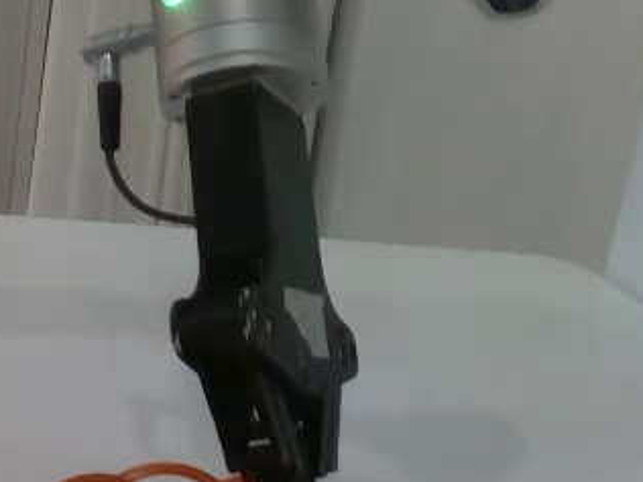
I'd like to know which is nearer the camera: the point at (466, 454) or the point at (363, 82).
the point at (466, 454)
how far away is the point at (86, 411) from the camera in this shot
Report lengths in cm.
around 53.0 centimeters
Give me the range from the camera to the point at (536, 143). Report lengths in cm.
around 123.0 centimeters
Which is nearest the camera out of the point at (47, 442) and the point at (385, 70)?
the point at (47, 442)
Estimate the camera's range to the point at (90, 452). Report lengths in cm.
around 49.2 centimeters
